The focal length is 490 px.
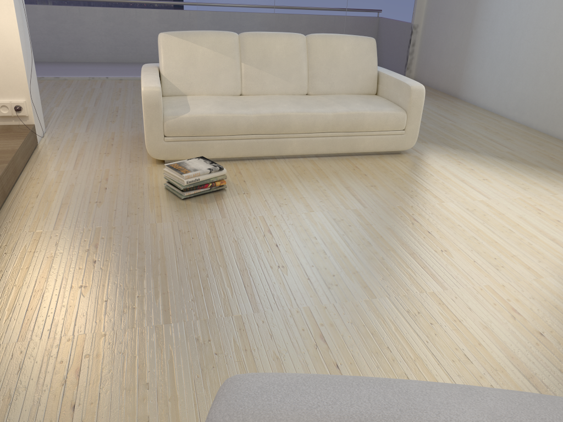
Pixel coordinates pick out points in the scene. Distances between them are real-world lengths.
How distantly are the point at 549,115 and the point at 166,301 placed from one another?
434cm

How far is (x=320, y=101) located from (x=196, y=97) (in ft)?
3.26

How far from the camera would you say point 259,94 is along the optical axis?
13.3ft

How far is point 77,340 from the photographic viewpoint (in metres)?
1.84

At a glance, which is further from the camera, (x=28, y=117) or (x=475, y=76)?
(x=475, y=76)

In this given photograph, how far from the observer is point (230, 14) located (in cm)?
619

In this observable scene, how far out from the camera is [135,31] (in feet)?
23.0

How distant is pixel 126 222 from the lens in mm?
2709

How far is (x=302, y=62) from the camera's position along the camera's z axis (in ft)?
13.4

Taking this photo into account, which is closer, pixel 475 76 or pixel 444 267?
pixel 444 267

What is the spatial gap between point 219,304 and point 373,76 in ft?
9.52

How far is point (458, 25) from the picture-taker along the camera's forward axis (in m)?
6.07

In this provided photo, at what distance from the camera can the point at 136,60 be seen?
23.5ft

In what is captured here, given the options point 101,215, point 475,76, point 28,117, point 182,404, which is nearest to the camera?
point 182,404

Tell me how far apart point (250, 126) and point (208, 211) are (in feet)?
3.16

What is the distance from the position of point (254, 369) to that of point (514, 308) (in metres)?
1.21

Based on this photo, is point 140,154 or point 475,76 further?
point 475,76

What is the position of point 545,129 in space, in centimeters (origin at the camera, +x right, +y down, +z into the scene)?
(262, -81, 485)

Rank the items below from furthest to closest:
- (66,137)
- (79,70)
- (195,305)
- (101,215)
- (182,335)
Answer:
(79,70)
(66,137)
(101,215)
(195,305)
(182,335)

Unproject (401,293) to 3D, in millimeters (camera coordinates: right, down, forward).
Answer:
(545, 375, 2224)

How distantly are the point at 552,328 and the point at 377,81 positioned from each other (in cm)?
283

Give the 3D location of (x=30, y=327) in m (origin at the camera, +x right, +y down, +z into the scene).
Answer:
(-0.97, 0.45, 1.89)

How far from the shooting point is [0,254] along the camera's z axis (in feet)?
7.71
